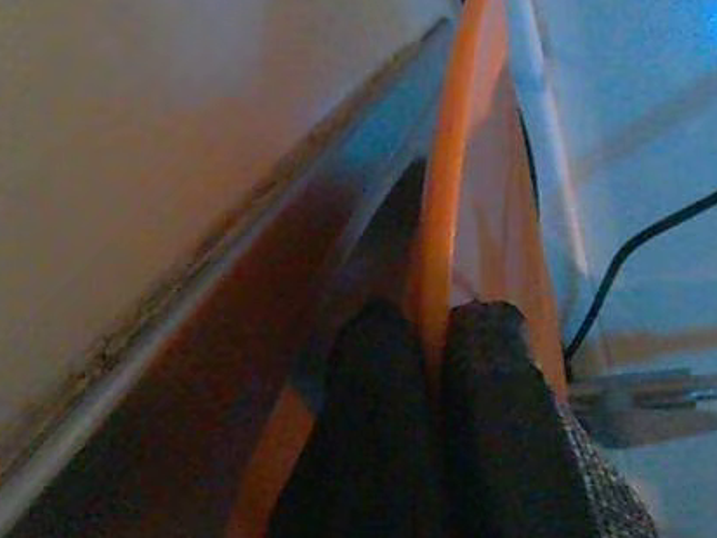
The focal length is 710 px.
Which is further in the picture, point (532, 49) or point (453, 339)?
point (532, 49)

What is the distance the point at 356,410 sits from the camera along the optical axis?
7.1cm

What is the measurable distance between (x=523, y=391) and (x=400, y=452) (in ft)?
0.05

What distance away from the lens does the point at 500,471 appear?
0.07 m

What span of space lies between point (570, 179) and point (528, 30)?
0.09 meters

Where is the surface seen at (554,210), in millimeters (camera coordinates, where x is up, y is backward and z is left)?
(36, -442, -124)

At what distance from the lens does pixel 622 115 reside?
40.7 cm

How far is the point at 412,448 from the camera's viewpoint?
6.7 cm

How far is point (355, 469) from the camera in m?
0.07

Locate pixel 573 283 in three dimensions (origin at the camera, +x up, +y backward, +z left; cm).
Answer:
(-1.1, -46.0, -14.2)

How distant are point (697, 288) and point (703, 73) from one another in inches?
5.31

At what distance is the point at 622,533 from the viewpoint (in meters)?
0.06

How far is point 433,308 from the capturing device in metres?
0.09

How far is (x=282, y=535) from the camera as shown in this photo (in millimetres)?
64

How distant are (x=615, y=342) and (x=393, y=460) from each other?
441mm

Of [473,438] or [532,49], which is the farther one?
[532,49]

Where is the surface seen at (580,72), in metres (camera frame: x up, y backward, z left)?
(0.112, -0.402, -0.127)

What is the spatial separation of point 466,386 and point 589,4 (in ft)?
1.20

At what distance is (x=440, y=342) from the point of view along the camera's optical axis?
0.09 meters

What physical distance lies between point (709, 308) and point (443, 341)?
413mm
